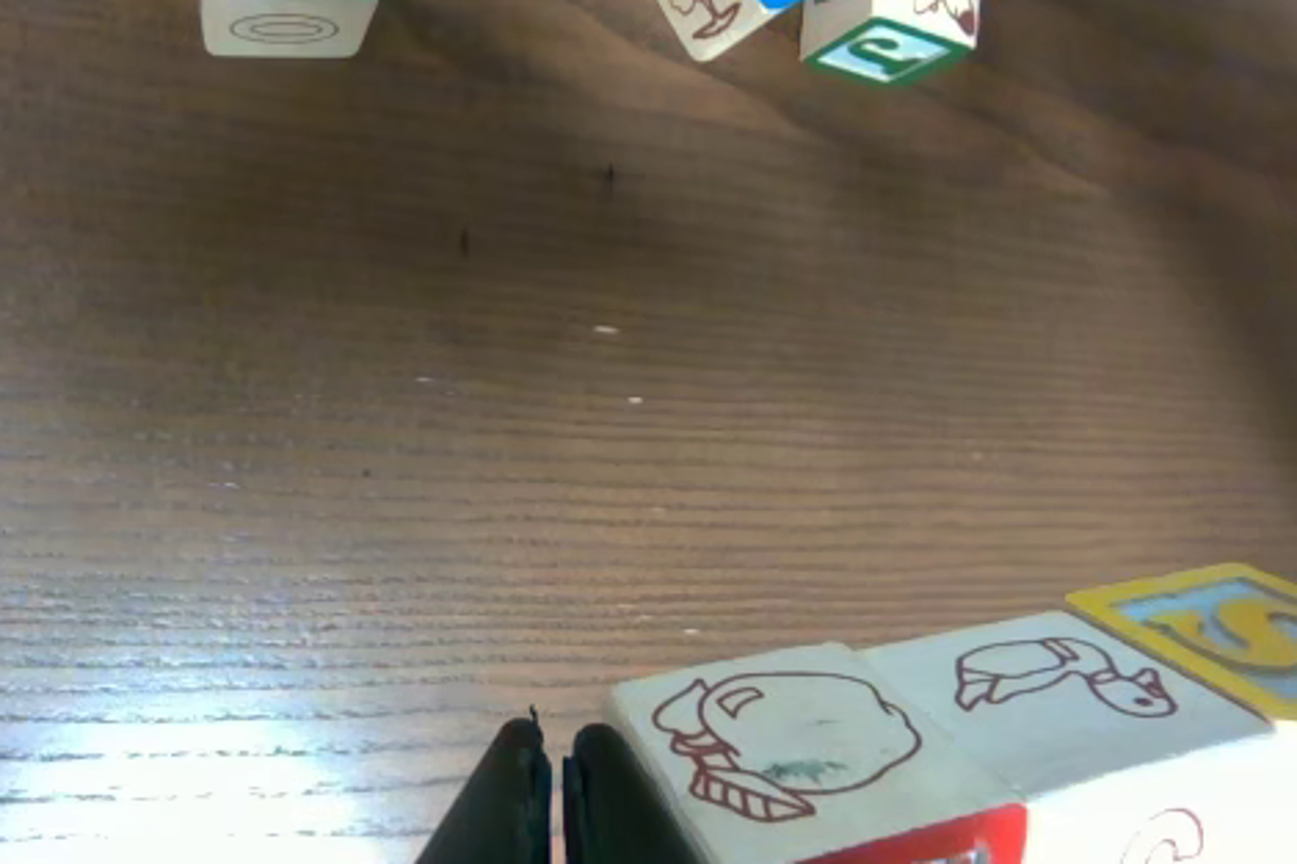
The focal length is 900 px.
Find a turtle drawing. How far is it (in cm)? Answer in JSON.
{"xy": [793, 738], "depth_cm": 8.4}
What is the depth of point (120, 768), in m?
0.175
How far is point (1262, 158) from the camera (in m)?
0.286
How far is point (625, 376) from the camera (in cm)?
20.9
